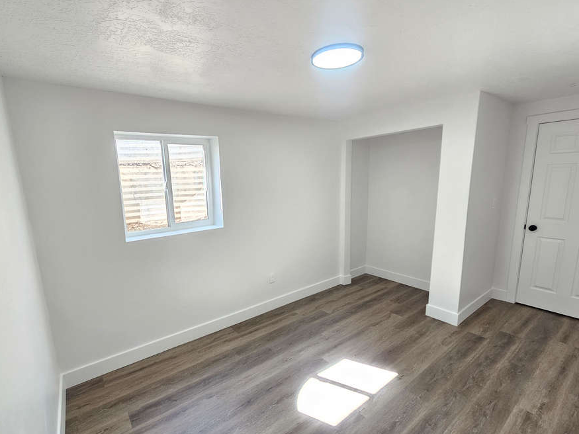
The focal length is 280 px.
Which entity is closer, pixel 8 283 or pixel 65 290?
pixel 8 283

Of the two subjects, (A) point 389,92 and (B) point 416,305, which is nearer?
(A) point 389,92

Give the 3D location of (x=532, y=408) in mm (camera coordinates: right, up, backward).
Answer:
(1659, -1321, -1981)

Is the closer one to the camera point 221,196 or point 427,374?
point 427,374

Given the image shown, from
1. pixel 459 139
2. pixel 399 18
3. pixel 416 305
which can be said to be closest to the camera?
pixel 399 18

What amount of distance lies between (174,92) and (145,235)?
1.27m

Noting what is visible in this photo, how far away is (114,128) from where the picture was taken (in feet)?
7.03

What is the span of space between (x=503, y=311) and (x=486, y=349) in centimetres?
100

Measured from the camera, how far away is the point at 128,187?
7.78 feet

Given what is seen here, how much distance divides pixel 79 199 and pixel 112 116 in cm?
70

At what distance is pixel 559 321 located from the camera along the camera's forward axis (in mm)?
3147

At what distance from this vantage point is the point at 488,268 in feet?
11.6

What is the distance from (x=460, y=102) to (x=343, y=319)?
2.49m

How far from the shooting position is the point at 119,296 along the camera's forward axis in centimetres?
225

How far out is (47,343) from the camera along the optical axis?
1.71 meters

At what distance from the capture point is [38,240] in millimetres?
1881

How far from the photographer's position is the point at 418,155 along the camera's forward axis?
3.85 metres

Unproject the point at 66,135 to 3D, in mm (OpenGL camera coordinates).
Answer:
(-1642, 598, -1946)

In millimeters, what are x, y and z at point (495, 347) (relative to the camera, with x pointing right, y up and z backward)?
(1897, -1213, -2670)

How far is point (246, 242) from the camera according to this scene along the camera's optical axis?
306 centimetres

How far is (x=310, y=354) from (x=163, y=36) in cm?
259

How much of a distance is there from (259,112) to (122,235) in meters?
1.86

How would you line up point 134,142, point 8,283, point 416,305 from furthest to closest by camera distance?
1. point 416,305
2. point 134,142
3. point 8,283
